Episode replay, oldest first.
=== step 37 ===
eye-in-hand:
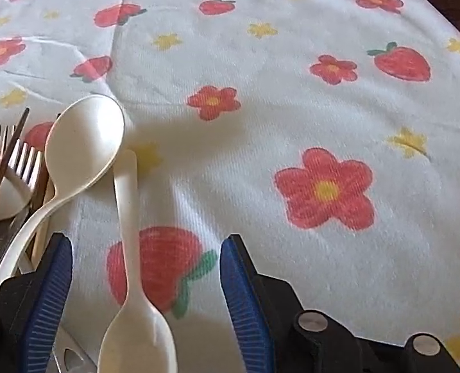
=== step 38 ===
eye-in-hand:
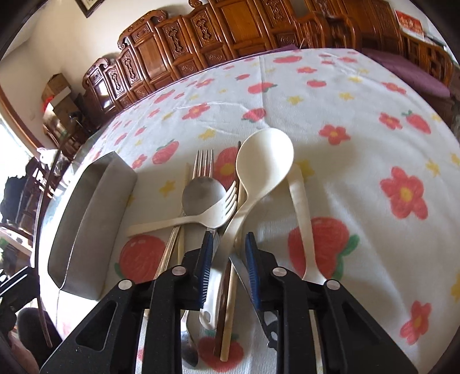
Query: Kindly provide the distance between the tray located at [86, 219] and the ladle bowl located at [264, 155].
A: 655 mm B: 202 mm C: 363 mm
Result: B
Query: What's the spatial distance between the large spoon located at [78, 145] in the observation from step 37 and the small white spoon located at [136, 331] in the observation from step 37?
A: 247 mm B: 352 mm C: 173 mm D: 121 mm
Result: D
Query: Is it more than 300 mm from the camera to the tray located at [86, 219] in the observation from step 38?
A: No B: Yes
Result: A
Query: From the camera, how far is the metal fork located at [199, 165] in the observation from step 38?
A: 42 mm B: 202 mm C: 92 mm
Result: B
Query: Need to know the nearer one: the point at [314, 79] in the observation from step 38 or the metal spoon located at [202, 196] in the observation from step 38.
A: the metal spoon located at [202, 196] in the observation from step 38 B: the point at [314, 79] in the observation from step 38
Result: A
